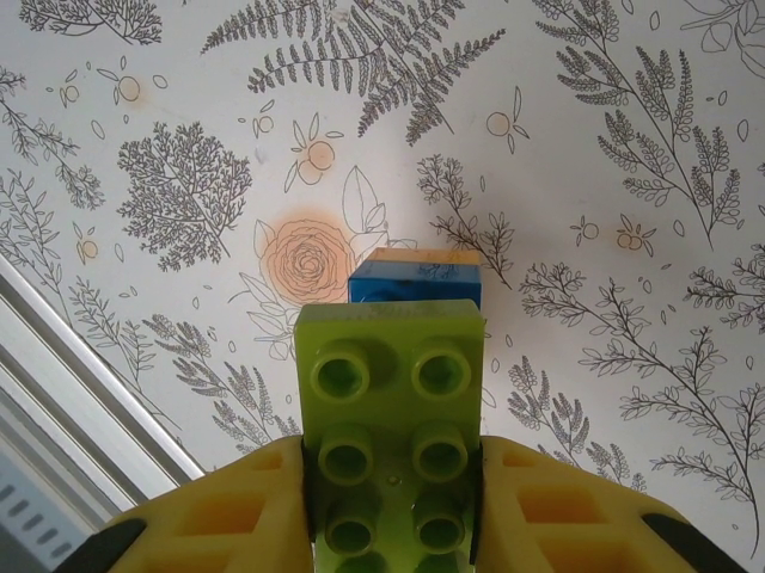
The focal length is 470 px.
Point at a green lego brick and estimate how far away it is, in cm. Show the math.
Position in the image: (389, 370)
Edges: (304, 436), (478, 436)
Span in pixels = 478 - 304 = 174 px
Real span ≈ 3.1 cm
Distance = focal length × real span / span in pixels = 470 × 3.1 / 174 = 8.4 cm
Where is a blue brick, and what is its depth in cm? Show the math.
Position in the image: (378, 281)
Edges: (349, 280), (480, 286)
Span in pixels = √((480 - 349)² + (286 - 280)²) = 131 px
Real span ≈ 3.1 cm
Distance = focal length × real span / span in pixels = 470 × 3.1 / 131 = 11.1 cm
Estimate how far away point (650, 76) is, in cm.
15.6
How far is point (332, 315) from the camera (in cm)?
8.0
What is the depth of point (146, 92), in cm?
18.3
